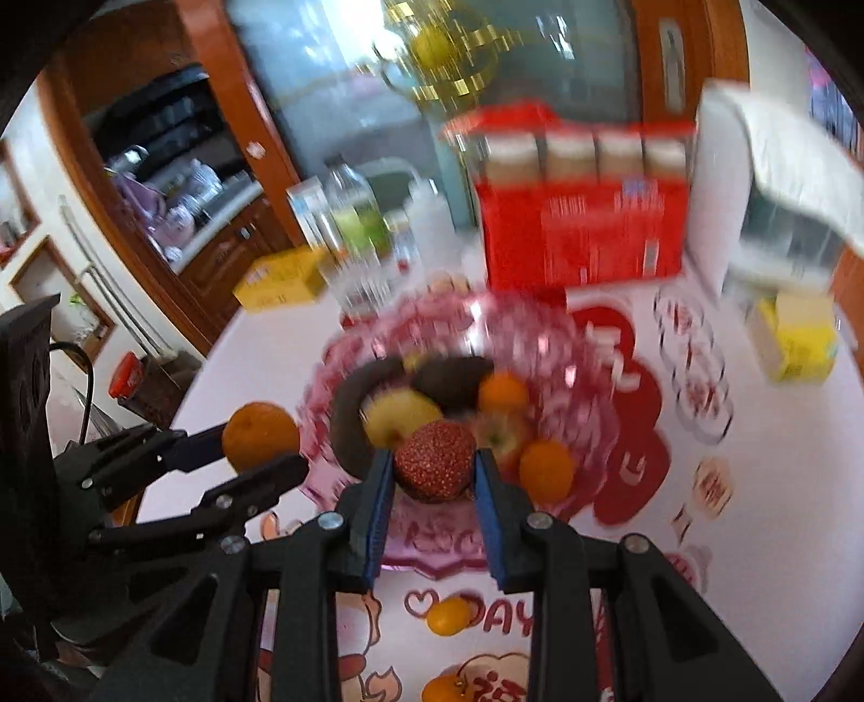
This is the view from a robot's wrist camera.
<question>Width across the bumpy red fruit, please. Use a full sentence.</question>
<answer>To fit around the bumpy red fruit, the fingers should spread 0.03 meters.</answer>
